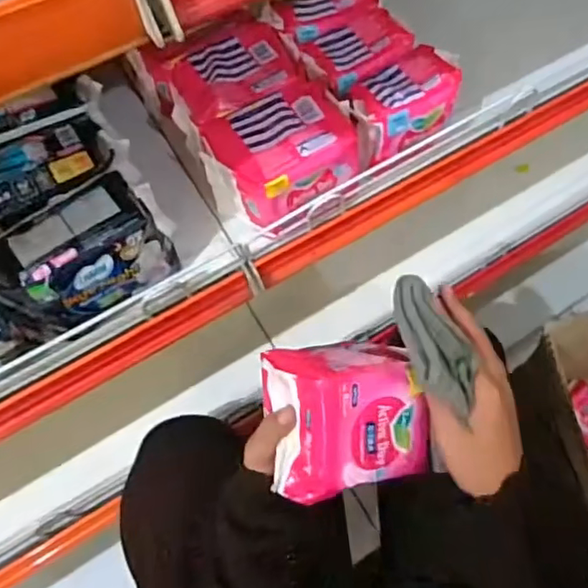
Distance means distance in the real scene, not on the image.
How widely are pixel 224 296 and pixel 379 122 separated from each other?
0.213 m

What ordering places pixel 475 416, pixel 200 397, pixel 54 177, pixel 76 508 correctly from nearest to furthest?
1. pixel 475 416
2. pixel 54 177
3. pixel 76 508
4. pixel 200 397

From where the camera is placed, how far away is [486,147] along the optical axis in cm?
58.3

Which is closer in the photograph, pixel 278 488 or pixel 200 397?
pixel 278 488

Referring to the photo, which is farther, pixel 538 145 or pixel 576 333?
pixel 538 145

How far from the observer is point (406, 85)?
1.628 feet

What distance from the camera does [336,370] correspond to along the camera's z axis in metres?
0.394

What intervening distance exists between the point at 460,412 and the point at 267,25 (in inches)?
15.58

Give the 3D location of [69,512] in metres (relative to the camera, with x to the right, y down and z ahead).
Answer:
(-0.247, 0.243, 0.690)

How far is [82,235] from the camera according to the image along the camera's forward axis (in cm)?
44.8

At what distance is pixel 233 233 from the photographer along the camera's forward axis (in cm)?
55.2

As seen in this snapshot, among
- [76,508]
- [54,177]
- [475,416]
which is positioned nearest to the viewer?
[475,416]

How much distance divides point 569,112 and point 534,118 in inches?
2.43

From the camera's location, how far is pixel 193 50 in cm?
52.5

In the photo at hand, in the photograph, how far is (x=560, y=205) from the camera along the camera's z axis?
770 mm

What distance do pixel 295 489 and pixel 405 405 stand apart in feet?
0.317

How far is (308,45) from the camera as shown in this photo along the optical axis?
52.9 centimetres

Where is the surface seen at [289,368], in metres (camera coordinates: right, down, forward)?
(-0.001, 0.051, 0.406)

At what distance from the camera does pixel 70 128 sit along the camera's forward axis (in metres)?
0.505

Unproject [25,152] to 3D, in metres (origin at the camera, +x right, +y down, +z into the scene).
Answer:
(-0.216, -0.117, 0.488)

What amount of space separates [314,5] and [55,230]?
318mm

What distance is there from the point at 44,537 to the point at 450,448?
1.642 ft

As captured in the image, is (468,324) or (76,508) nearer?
(468,324)
